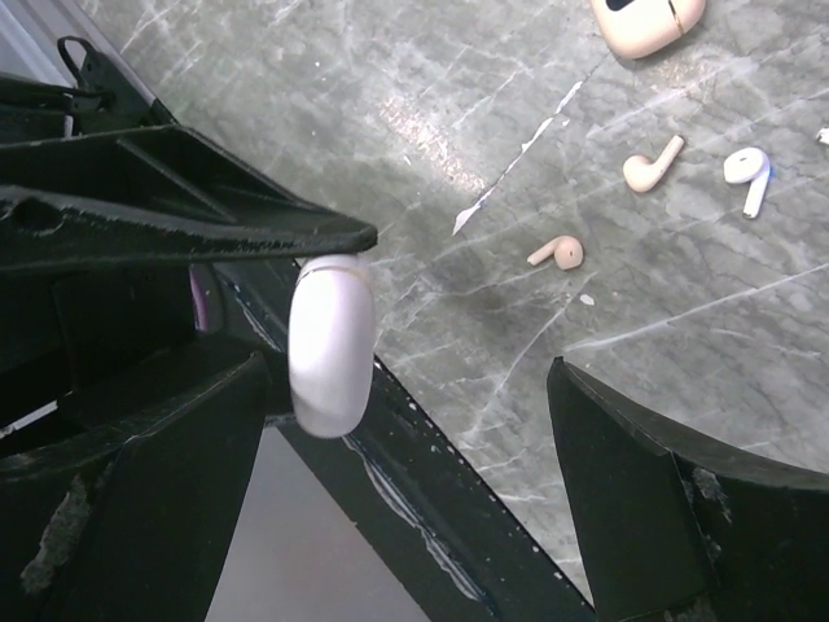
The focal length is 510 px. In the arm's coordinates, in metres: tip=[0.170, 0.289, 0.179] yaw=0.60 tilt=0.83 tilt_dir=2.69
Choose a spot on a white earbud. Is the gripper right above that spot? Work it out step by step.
White earbud: pixel (748, 172)
Spot straight below the gripper: (559, 294)
Error right in the picture ≈ 0.086 m
Error up in the picture ≈ 0.064 m
Picture right, in the arm's axes = (cos(yaw), sin(yaw)) = (cos(0.60), sin(0.60)) = (0.825, 0.565)
Picture up, in the arm's axes = (-sin(yaw), cos(yaw)) = (-0.565, 0.825)
Move = error right × picture right + error up × picture up = 0.086 × (0.825, 0.565) + 0.064 × (-0.565, 0.825) = (0.035, 0.101) m
Goal = tip + move = (0.170, 0.289) + (0.035, 0.101) = (0.205, 0.390) m
Length of the move = √(0.035² + 0.101²) = 0.107 m
Lined up (within 0.02 m)? 0.107 ≥ 0.02, so no
